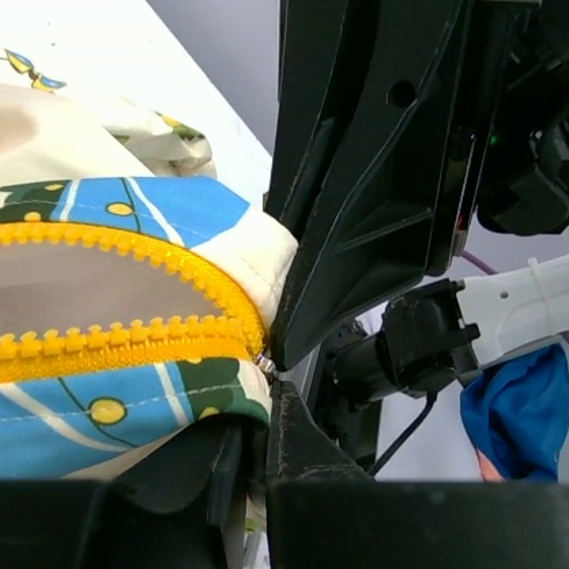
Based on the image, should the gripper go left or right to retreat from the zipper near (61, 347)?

right

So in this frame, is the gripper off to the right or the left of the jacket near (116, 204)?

right

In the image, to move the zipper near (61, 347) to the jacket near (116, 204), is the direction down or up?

up

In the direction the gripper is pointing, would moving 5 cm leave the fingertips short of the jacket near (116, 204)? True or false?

false

